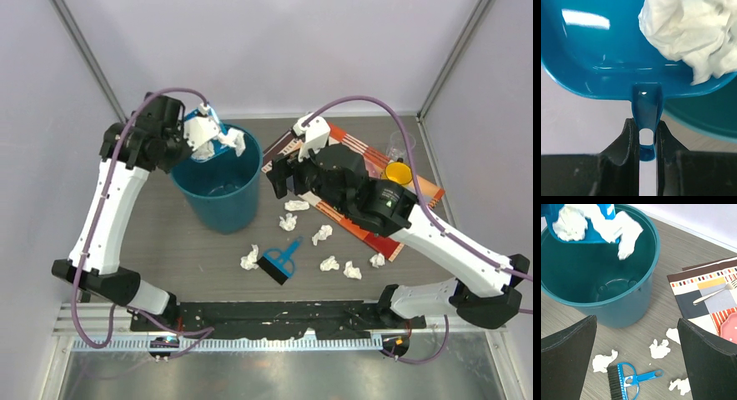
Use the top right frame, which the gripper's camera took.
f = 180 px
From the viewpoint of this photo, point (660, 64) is 11.8 cm away.
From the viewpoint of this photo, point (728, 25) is 8.4 cm away.
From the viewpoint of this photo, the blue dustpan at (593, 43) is 11.4 cm away.
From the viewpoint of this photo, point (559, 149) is 44.1 cm away.
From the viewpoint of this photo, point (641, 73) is 11.9 cm away.
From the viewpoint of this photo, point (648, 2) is 7.9 cm away.
